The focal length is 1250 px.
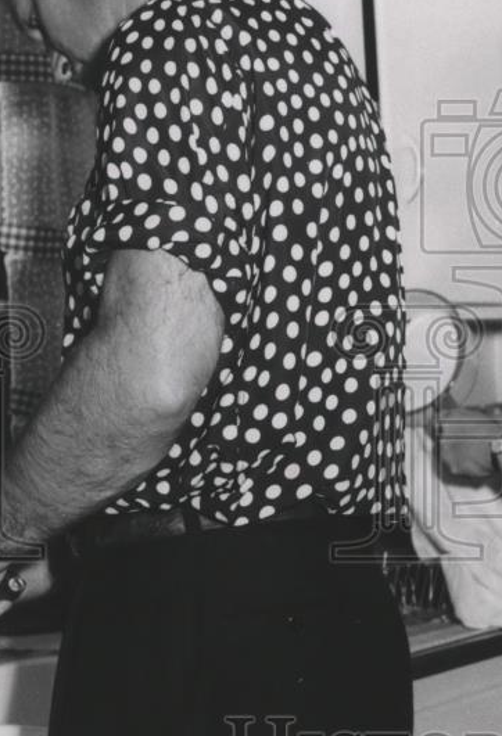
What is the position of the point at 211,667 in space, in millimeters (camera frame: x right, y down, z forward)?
(-35, 266, 1124)

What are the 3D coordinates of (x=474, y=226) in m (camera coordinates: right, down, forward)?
(0.29, -0.19, 1.64)

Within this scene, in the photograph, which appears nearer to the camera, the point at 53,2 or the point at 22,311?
the point at 53,2

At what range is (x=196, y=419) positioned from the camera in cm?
112

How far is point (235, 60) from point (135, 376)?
0.96 ft

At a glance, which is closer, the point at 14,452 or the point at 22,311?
the point at 14,452

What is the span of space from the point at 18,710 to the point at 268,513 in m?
0.55

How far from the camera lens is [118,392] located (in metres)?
1.04

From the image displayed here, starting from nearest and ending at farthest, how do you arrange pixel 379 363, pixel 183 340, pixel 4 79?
1. pixel 183 340
2. pixel 379 363
3. pixel 4 79

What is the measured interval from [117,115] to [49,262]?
548 millimetres

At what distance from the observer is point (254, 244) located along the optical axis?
3.60 ft

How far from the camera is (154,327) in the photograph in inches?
40.5

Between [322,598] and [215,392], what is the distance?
0.21 meters

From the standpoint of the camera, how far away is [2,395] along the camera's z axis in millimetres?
1575

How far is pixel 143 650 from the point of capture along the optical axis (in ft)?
3.74

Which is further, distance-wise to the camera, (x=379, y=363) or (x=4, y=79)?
(x=4, y=79)

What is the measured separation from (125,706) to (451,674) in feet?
1.87

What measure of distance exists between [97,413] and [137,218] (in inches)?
6.5

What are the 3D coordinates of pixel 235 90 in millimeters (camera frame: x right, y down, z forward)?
(-14, -239, 1078)

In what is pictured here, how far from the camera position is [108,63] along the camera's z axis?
3.60ft

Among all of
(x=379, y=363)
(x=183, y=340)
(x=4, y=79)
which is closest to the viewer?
(x=183, y=340)

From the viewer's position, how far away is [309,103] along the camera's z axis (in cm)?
114

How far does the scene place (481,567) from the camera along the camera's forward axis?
65.8 inches
